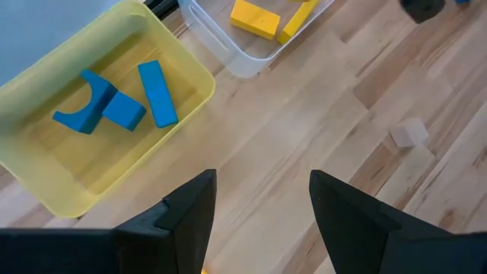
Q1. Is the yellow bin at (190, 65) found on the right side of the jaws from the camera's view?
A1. no

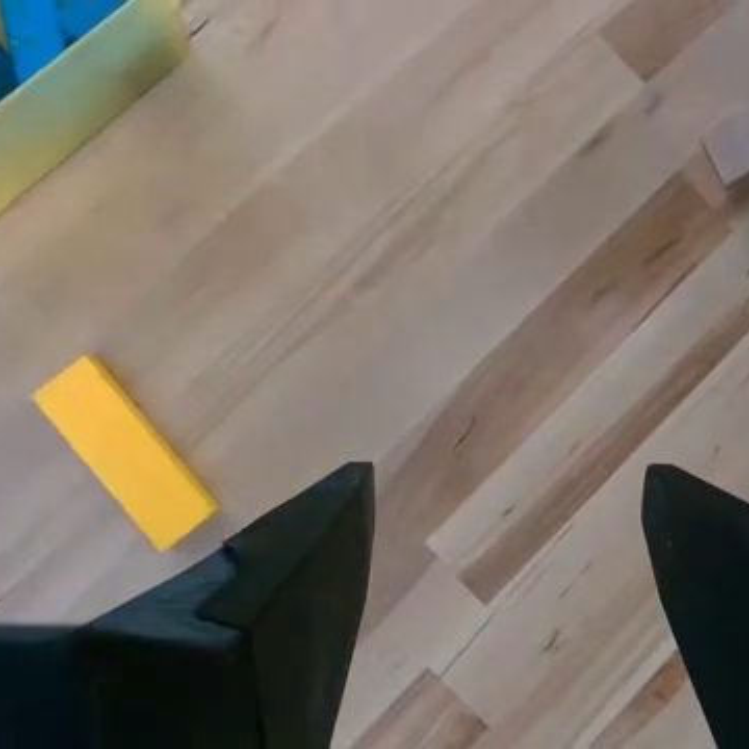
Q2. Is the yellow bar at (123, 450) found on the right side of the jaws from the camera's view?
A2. no

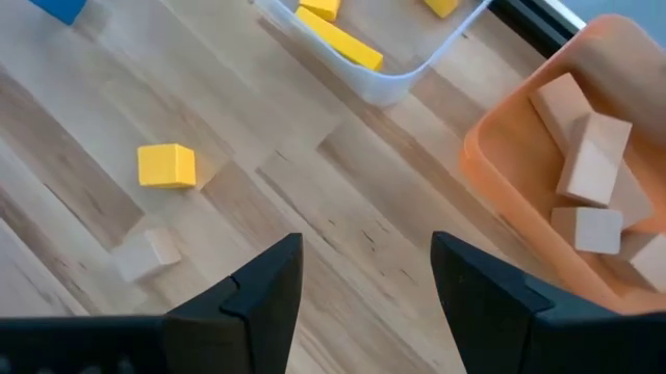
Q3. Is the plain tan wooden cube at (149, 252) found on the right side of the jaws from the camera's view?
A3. no

